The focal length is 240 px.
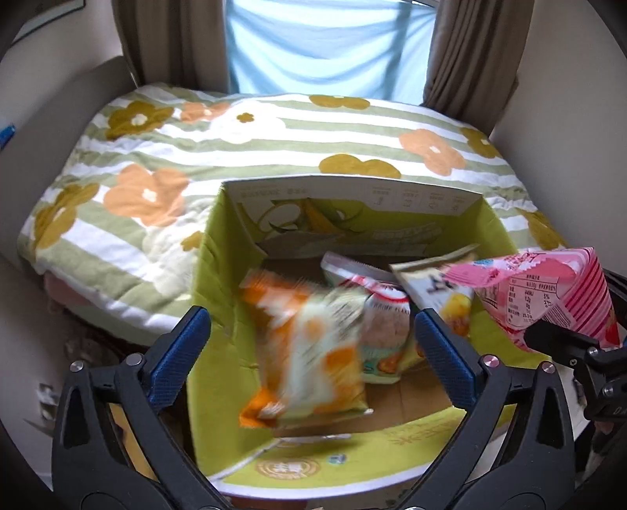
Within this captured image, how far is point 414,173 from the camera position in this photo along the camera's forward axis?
0.737 metres

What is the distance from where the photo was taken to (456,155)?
2.715ft

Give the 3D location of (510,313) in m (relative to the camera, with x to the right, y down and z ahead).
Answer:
(0.128, 0.048, 0.112)

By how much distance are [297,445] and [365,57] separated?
150.5 cm

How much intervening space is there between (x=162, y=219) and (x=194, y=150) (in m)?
0.306

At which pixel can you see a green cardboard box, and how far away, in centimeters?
(220, 297), 19.1 centimeters

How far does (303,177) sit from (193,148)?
26.98 inches

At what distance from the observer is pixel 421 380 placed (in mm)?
229

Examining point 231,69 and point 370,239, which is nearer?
point 370,239

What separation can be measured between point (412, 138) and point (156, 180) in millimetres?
918

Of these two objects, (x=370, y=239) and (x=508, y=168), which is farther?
(x=508, y=168)

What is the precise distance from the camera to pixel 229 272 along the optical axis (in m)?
0.227

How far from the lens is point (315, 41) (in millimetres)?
956

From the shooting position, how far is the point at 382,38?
927mm

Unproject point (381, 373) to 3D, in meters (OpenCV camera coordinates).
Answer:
(0.069, 0.135, 0.211)

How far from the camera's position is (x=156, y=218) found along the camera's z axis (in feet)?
1.736

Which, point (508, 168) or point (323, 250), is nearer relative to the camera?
point (323, 250)

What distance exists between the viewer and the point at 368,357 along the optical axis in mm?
202
